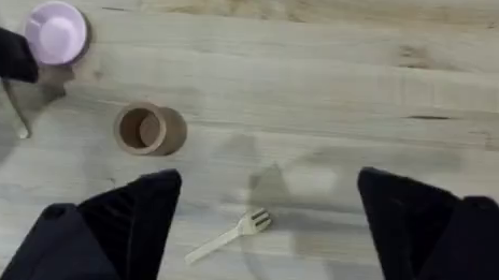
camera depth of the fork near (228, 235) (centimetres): 46.7
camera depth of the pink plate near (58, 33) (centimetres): 48.3
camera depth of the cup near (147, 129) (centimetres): 45.9
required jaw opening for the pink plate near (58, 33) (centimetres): 8.1
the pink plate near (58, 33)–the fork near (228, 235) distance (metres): 0.324
